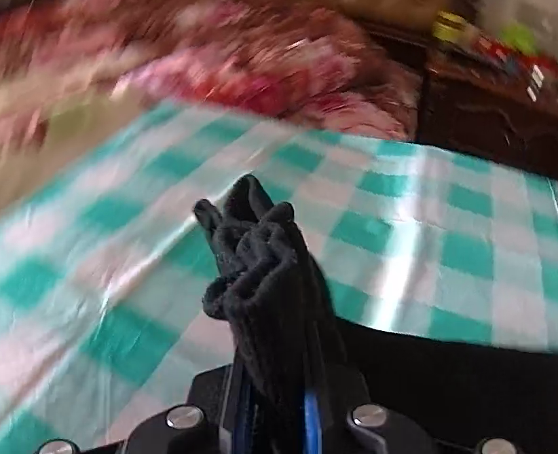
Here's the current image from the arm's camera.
- Give me the range from the camera to the spot at column 269, row 361.
- 3.7 inches
- At which pixel can you see a dark wooden nightstand, and how far away, in inches?
- column 506, row 113, 38.4 inches
- does the floral quilt located at column 227, row 58 sit closer to the lens than the spot at column 151, row 243 does
Write 1 for yes and 0 for no.
- 0
